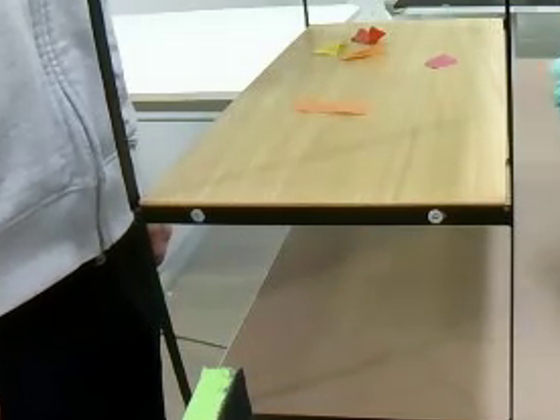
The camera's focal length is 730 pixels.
Would you say the shelf seen at (350, 145) lies more than 330 millimetres from where the camera is?
yes
Can you see whether the spot at (431, 134) or the spot at (390, 354) is farther from the camera?
spot at (390, 354)
From the camera, how far is the spot at (370, 183), in mm? Digits only.
381
How far is the shelf seen at (350, 145) from the spot at (370, 183), in mm? Digits only.
58
Check whether the distance from the camera to the spot at (453, 410) exceeds 210 millimetres.
yes
